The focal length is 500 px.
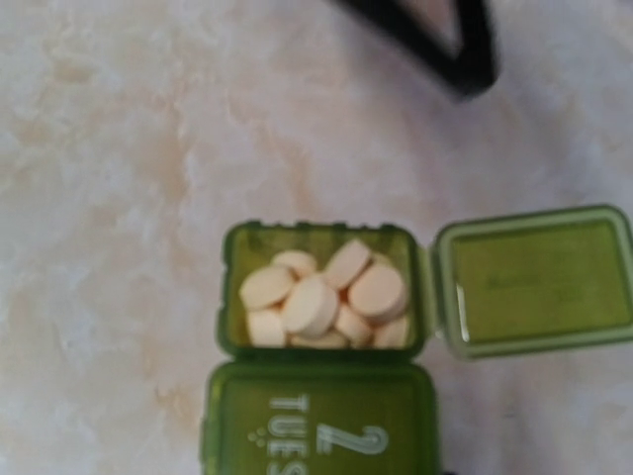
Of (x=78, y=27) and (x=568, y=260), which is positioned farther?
(x=78, y=27)

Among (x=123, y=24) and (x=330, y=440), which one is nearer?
(x=330, y=440)

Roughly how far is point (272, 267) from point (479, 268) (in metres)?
0.039

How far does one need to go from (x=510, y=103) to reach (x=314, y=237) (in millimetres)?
211

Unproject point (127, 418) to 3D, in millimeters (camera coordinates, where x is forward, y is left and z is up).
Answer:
(149, 58, -57)

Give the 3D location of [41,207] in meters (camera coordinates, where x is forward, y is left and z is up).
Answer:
(0.174, 0.101, 0.011)

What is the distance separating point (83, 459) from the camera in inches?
5.50

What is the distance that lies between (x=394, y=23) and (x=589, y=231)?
103 mm

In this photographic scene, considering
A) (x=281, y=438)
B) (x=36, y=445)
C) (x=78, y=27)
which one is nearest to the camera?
(x=281, y=438)

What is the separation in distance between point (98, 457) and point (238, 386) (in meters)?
0.092

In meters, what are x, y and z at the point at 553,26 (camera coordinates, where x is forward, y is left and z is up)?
(0.320, -0.171, 0.149)

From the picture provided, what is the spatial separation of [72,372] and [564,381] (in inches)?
7.35

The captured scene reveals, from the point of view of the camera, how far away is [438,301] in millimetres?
95

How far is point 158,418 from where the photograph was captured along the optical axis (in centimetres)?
15.1

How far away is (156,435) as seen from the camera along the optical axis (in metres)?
0.149

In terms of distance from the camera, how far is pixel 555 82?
28.7cm

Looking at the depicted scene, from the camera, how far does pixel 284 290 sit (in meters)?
0.092

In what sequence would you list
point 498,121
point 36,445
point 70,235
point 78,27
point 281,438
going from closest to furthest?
1. point 281,438
2. point 36,445
3. point 70,235
4. point 78,27
5. point 498,121

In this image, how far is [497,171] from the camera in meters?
0.237

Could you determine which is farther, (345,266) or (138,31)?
(138,31)

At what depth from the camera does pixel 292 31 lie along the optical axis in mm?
250

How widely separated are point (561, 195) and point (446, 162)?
6.6 centimetres

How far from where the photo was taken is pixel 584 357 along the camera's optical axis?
199 mm
